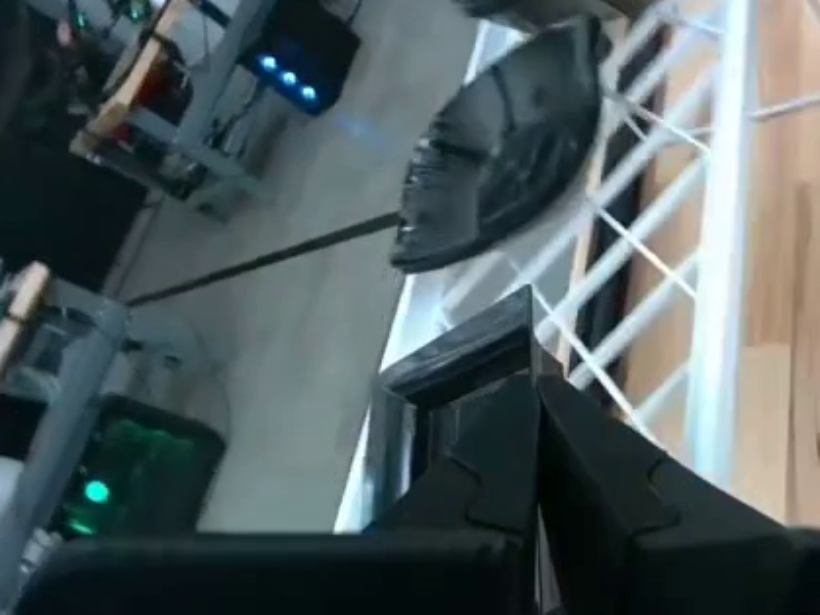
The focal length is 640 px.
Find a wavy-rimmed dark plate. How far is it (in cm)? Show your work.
Pixel: (505, 145)
Opposite edges: (392, 260), (602, 50)
Size in pixels = sqrt((602 - 392)^2 + (260 - 50)^2) = 297 px
Actual size ≈ 10.6 cm
Depth = focal length * actual size / size in pixels = 640 * 10.6 / 297 = 22.8 cm
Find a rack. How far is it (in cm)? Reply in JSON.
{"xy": [709, 194], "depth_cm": 18.8}
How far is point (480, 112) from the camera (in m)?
0.24
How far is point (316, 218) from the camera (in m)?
2.73
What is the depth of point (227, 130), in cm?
330.6
